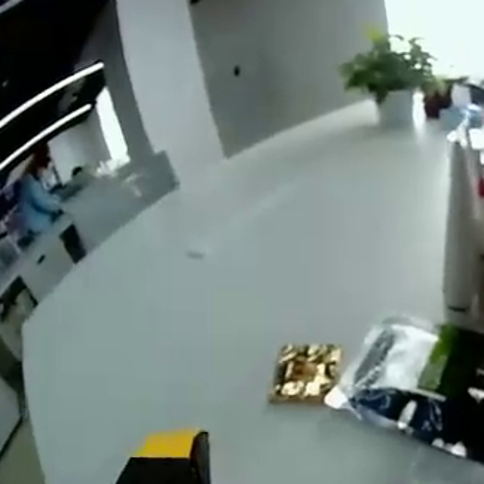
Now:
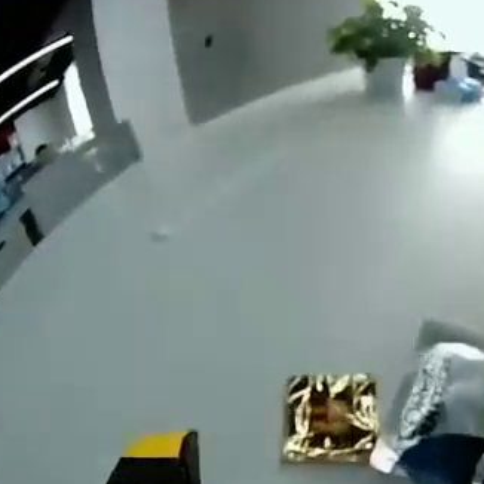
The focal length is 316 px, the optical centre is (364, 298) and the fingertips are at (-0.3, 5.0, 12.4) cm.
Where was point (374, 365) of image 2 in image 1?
[341, 339]
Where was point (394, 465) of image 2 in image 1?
[343, 404]
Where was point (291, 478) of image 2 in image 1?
[276, 415]
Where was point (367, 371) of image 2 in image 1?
[335, 343]
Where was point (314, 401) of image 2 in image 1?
[296, 361]
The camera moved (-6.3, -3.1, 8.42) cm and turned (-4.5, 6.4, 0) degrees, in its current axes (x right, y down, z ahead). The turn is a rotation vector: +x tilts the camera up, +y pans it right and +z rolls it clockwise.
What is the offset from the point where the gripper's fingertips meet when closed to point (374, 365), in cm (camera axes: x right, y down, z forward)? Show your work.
Same point in image 1: (341, 339)
Lens distortion: small
Without the rotation = (341, 339) rotated by (4.5, -6.4, 0) degrees = (305, 314)
Parallax in x = 305 − 374 = -69 px
Pixels from centre = 305 − 364 = -59 px
Depth = (focal length × move right − pixels from centre × move ahead) / parallax = (316 × (-6.3) − (-59) × 8.42) / (-69) = (-1990.8 − (-496.78)) / (-69) = -1494.02 / (-69) = 21.7 cm
Right of the camera = (x − centre x) × depth / focal length = (374 − 364) × 21.7 / 316 = 0.7 cm
Down from the camera = (y − centre y) × depth / focal length = (365 − 298) × 21.7 / 316 = 4.6 cm
From the fingertips = (right, down, depth) − fingertips = (0.7, 4.6, 21.7) − (-0.3, 5.0, 12.4) = (1.0, -0.4, 9.3) cm
If I closed now, would that point be between the fingertips? no
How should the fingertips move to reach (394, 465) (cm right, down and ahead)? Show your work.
Same point in image 1: (343, 404)
Lens distortion: too large to triangulate
Estimated depth ≈ 16.9 cm
Right of the camera ≈ 1.8 cm
Down from the camera ≈ 9.9 cm
From the fingertips = (right, down, depth) − fingertips = (1.8, 9.9, 16.9) − (-0.3, 5.0, 12.4) = (2.1, 4.9, 4.5) cm
If I closed now, would that point be between the fingertips? no
